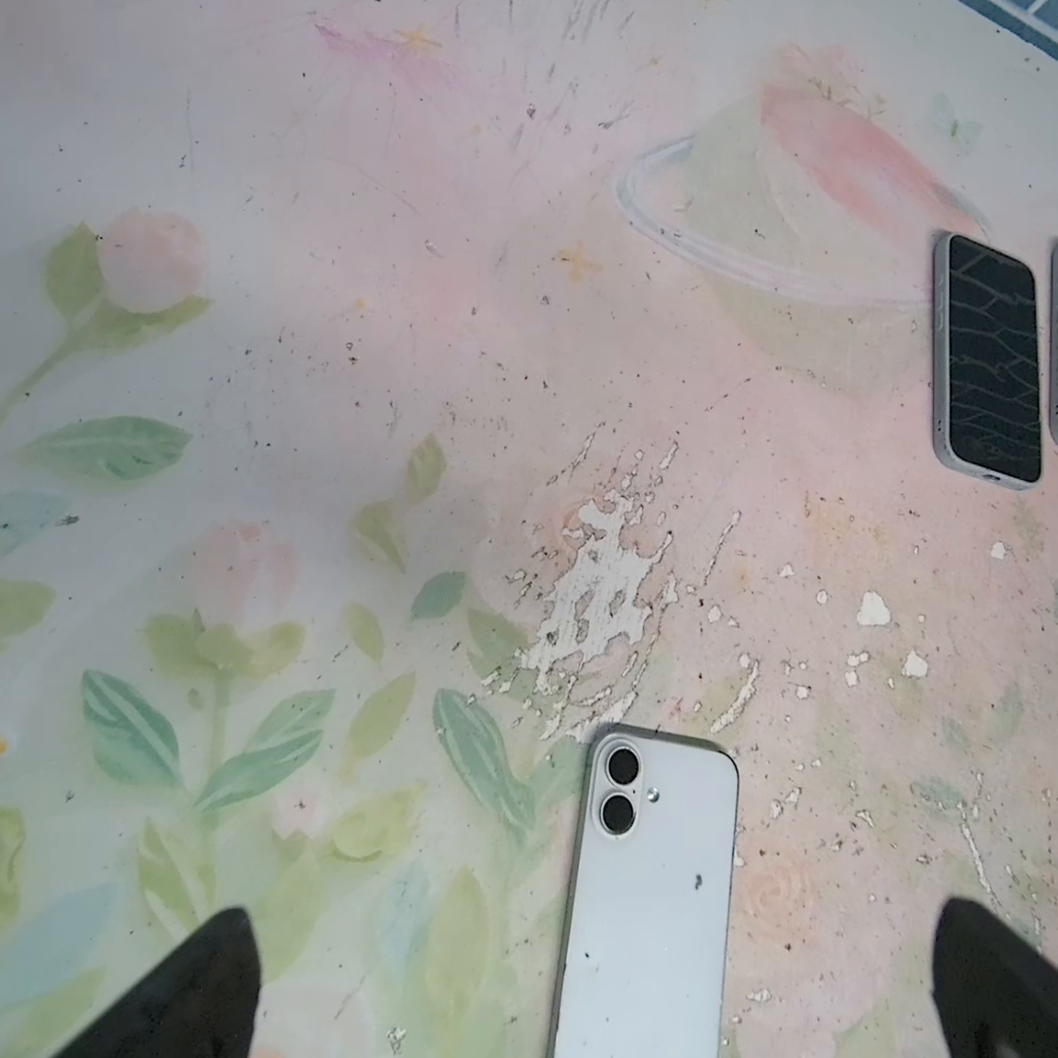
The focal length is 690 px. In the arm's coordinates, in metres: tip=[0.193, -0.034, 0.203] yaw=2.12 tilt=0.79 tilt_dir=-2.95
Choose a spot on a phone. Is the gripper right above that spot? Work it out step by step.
Phone: pixel (635, 1035)
Going straight down, the gripper lands at: (419, 804)
Error right in the picture ~ 0.091 m
Error up in the picture ~ -0.086 m
Picture right, in the arm's axes = (cos(yaw), sin(yaw)) = (cos(2.12), sin(2.12)) = (-0.522, 0.853)
Picture up, in the arm's axes = (-sin(yaw), cos(yaw)) = (-0.853, -0.522)
Move = error right * picture right + error up * picture up = 0.091 * (-0.522, 0.853) + (-0.086) * (-0.853, -0.522) = (0.026, 0.123) m
New position = tip + move = (0.193, -0.034) + (0.026, 0.123) = (0.219, 0.089) m
Distance to move = sqrt(0.026**2 + 0.123**2) = 0.126 m
Lined up (within 0.02 m)? 0.126 >= 0.02, so no
